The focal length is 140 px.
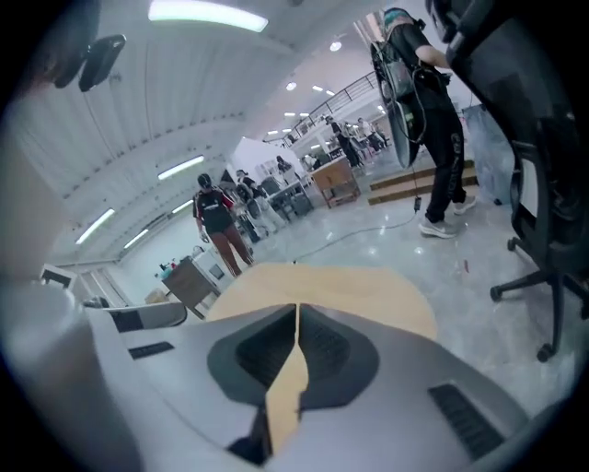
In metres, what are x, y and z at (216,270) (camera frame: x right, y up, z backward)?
(-1.632, -0.670, -2.508)

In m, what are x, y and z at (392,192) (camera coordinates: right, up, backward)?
(1.147, 0.547, -1.468)

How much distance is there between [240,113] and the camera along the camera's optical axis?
2.300m

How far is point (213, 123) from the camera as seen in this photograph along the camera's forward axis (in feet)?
6.594

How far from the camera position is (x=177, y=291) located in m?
1.354

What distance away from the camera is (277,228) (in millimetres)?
3094

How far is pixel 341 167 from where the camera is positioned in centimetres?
199.3

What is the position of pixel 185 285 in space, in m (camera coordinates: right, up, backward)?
(-1.427, -0.609, -1.421)

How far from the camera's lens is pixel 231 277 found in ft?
7.677

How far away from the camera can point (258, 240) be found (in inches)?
131.97

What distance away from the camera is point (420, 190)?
1232mm

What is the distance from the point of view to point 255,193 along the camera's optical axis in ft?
8.948
